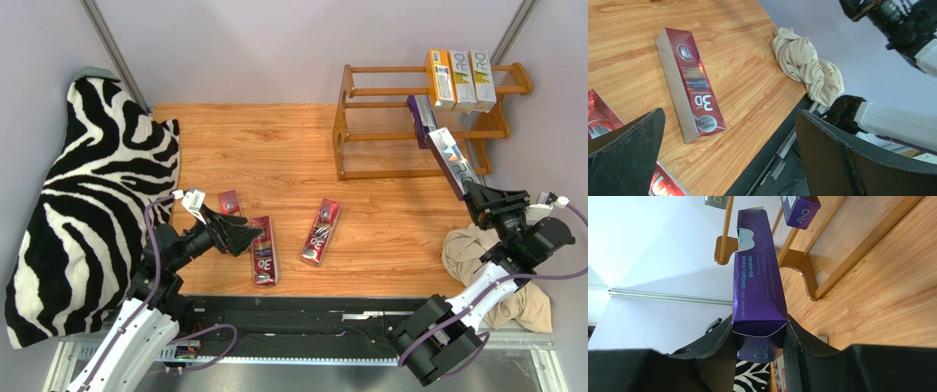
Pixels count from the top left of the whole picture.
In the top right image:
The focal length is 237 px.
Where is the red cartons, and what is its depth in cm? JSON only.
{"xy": [690, 84], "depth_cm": 37.5}
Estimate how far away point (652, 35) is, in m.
0.43
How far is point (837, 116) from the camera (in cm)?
51.8
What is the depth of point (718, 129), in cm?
36.6
